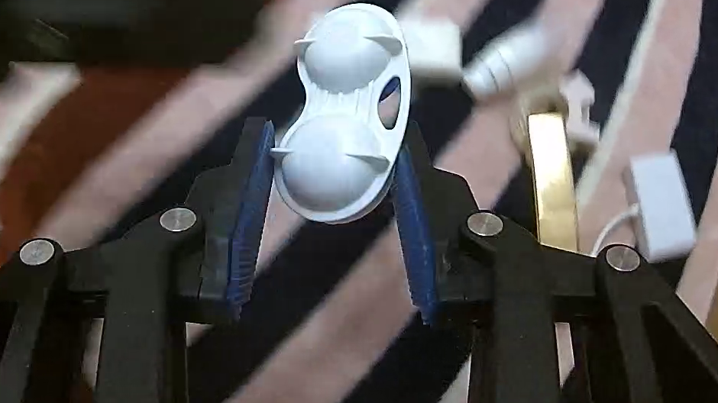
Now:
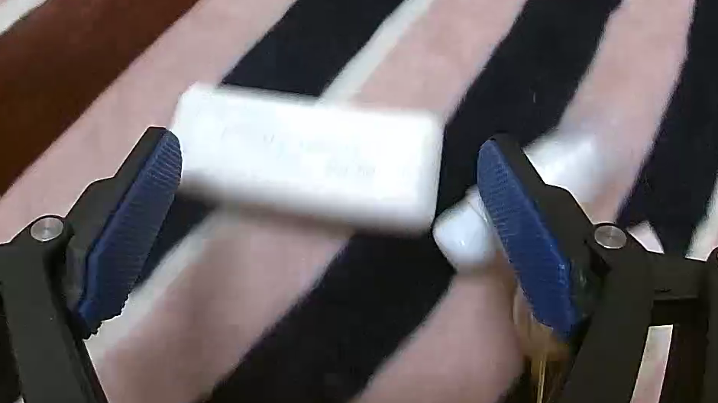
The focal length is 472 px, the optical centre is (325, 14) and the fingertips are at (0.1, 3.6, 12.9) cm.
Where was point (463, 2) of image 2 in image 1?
out of view
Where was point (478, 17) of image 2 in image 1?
out of view
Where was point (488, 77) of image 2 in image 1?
[482, 16]
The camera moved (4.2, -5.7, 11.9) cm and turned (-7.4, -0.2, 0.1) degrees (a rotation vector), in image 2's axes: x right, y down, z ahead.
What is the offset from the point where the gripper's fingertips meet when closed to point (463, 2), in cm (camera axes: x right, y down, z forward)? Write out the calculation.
In image 1: out of view, so can't triangulate
Depth by eye ≈ 16.9 cm
Right of the camera ≈ 5.1 cm
Down from the camera ≈ -0.4 cm
Offset = (right, down, depth) - fingertips = (5.1, -0.4, 16.9) - (0.1, 3.6, 12.9) = (5.0, -4.0, 4.0) cm
Would the fingertips close on that exact spot? no
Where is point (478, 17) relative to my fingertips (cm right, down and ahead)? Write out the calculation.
In image 1: out of view, so can't triangulate
Depth by eye ≈ 16.4 cm
Right of the camera ≈ 5.5 cm
Down from the camera ≈ 0.1 cm
Offset = (right, down, depth) - fingertips = (5.5, 0.1, 16.4) - (0.1, 3.6, 12.9) = (5.4, -3.5, 3.5) cm
Would the fingertips close on that exact spot? no
